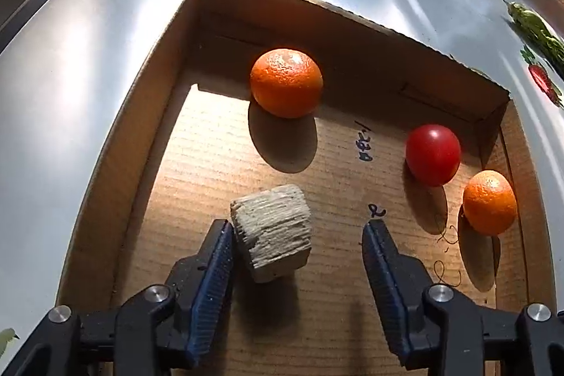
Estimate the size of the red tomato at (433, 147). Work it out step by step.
Real span ~ 3.2 cm
Edges: (433, 123), (433, 188)
Span in the image = 188 - 123 = 65 px
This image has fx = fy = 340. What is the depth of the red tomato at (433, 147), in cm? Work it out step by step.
Distance = focal length * real span / span in the image = 340 * 3.2 / 65 = 16.7 cm
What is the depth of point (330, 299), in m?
0.126
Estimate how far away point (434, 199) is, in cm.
17.0
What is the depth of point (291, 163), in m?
0.151
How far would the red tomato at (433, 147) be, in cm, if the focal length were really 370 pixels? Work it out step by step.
Distance = focal length * real span / span in the image = 370 * 3.2 / 65 = 18.2 cm
